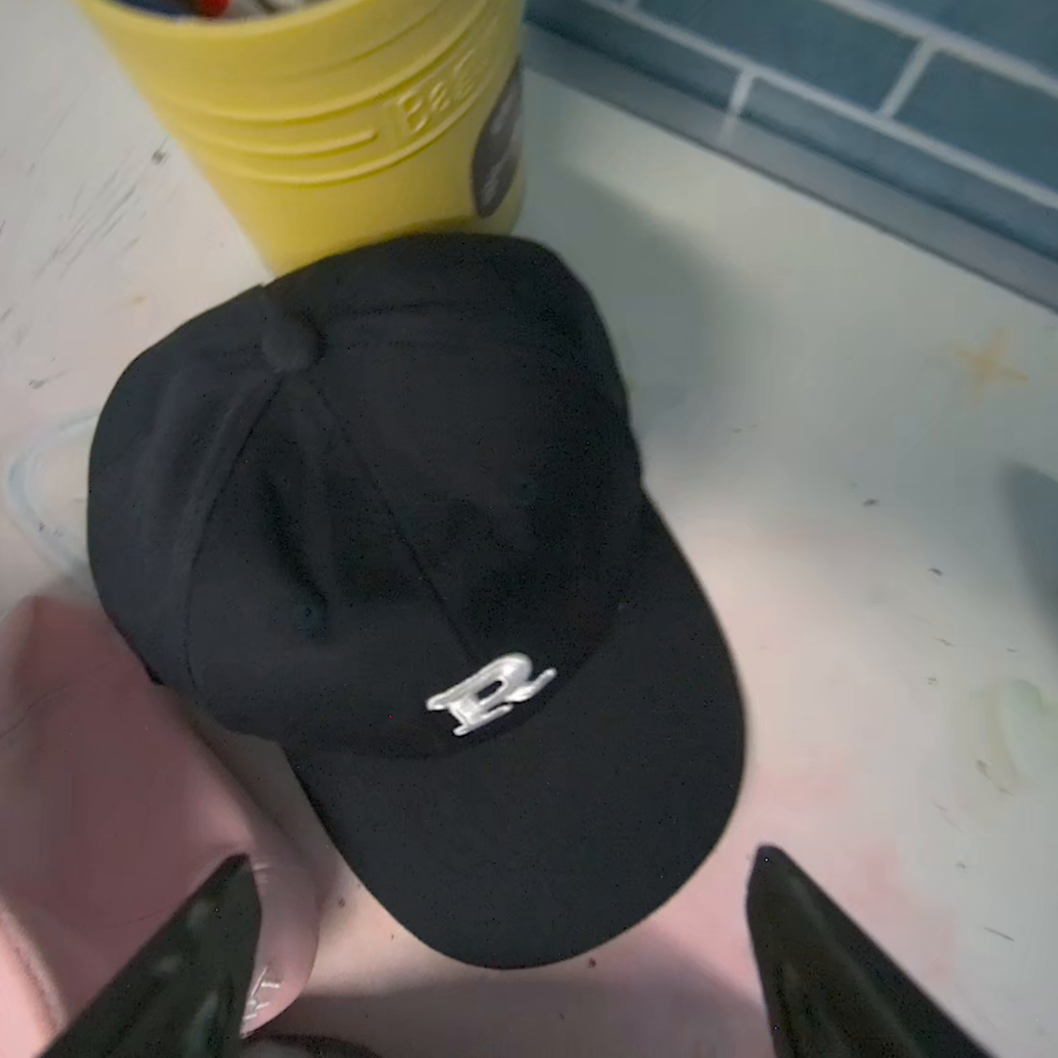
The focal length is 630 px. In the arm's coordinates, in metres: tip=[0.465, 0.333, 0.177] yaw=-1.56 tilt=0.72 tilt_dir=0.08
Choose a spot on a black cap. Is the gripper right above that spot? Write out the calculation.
Black cap: pixel (357, 519)
Going straight down, the gripper lands at: (513, 767)
Error right in the picture ≈ -0.040 m
Error up in the picture ≈ 0.068 m
Picture right, in the arm's axes = (cos(yaw), sin(yaw)) = (cos(-1.56), sin(-1.56)) = (0.011, -1.000)
Picture up, in the arm's axes = (-sin(yaw), cos(yaw)) = (1.000, 0.011)
Move = error right × picture right + error up × picture up = -0.040 × (0.011, -1.000) + 0.068 × (1.000, 0.011) = (0.068, 0.041) m
Goal = tip + move = (0.465, 0.333) + (0.068, 0.041) = (0.533, 0.374) m
Distance to move = √(0.068² + 0.041²) = 0.079 m
Lined up (within 0.02 m)? 0.079 ≥ 0.02, so no
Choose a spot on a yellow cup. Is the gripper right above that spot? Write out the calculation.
Yellow cup: pixel (339, 113)
Going straight down, the gripper lands at: (513, 767)
Error right in the picture ≈ -0.037 m
Error up in the picture ≈ 0.151 m
Picture right, in the arm's axes = (cos(yaw), sin(yaw)) = (cos(-1.56), sin(-1.56)) = (0.011, -1.000)
Picture up, in the arm's axes = (-sin(yaw), cos(yaw)) = (1.000, 0.011)
Move = error right × picture right + error up × picture up = -0.037 × (0.011, -1.000) + 0.151 × (1.000, 0.011) = (0.151, 0.039) m
Goal = tip + move = (0.465, 0.333) + (0.151, 0.039) = (0.616, 0.372) m
Distance to move = √(0.151² + 0.039²) = 0.156 m
Lined up (within 0.02 m)? 0.156 ≥ 0.02, so no
